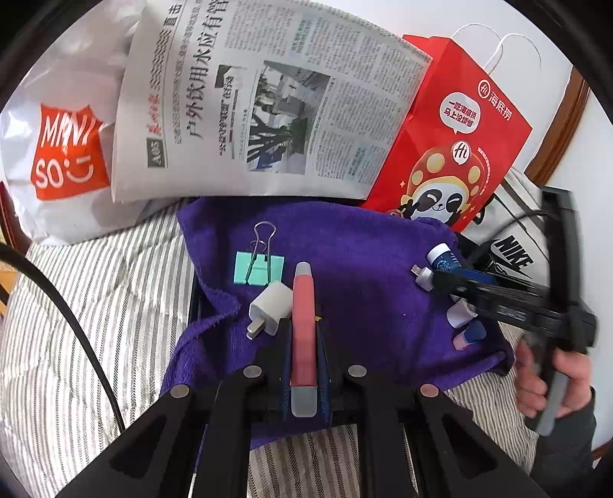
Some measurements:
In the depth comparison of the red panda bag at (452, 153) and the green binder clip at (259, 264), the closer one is the green binder clip.
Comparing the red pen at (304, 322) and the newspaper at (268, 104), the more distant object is the newspaper.
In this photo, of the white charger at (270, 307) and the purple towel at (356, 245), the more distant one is the purple towel.
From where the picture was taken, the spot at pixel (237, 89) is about 14.6 cm away.
